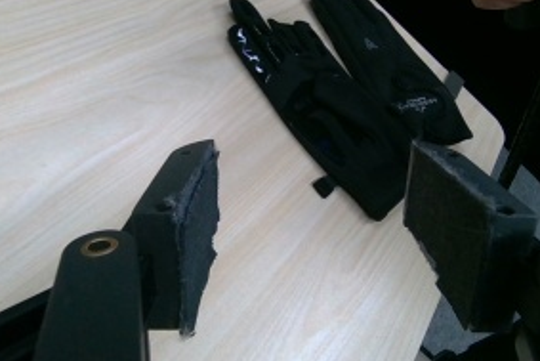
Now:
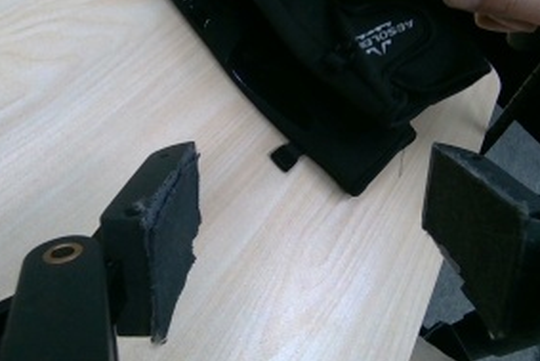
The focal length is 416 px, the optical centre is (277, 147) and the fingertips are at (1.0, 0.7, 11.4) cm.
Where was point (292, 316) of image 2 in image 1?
[327, 308]
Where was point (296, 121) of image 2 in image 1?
[333, 158]
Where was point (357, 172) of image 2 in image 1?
[380, 201]
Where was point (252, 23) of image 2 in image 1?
[302, 80]
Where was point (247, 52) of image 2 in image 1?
[298, 103]
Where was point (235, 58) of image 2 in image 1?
[289, 106]
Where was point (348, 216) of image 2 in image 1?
[372, 236]
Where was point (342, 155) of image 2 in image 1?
[368, 186]
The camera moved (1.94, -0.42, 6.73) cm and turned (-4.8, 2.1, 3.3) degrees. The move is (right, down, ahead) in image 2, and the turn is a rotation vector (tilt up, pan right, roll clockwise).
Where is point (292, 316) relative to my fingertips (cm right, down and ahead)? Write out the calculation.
Match in image 1: (327, 308)
Lens distortion: small
Without the rotation = (327, 308) rotated by (4.8, -2.1, -3.3) degrees = (318, 266)
Parallax in y = 266 − 316 = -50 px
Pixels from centre = 266 − 147 = 119 px
Depth = (focal length × move down − pixels from centre × move ahead) / parallax = (416 × (-0.42) − 119 × 6.73) / (-50) = (-174.72 − 800.87) / (-50) = -975.59 / (-50) = 19.5 cm
Right of the camera = (x − centre x) × depth / focal length = (292 − 277) × 19.5 / 416 = 0.7 cm
Down from the camera = (y − centre y) × depth / focal length = (316 − 147) × 19.5 / 416 = 7.9 cm
Offset = (right, down, depth) − fingertips = (0.7, 7.9, 19.5) − (1.0, 0.7, 11.4) = (-0.3, 7.2, 8.1) cm
Between the fingers? no
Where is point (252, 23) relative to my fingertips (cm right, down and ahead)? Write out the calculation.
Match in image 1: (302, 80)
Lens distortion: small
Without the rotation = (302, 80) rotated by (4.8, -2.1, -3.3) degrees = (282, 43)
Parallax in x = 282 − 252 = 30 px
Pixels from centre = 282 − 277 = 5 px
Depth = (focal length × move right − pixels from centre × move ahead) / parallax = (416 × 1.94 − 5 × 6.73) / 30 = (807.04 − 33.65) / 30 = 773.39 / 30 = 25.8 cm
Right of the camera = (x − centre x) × depth / focal length = (252 − 277) × 25.8 / 416 = -1.6 cm
Down from the camera = (y − centre y) × depth / focal length = (23 − 147) × 25.8 / 416 = -7.7 cm
Offset = (right, down, depth) − fingertips = (-1.6, -7.7, 25.8) − (1.0, 0.7, 11.4) = (-2.6, -8.4, 14.4) cm
Between the fingers? no
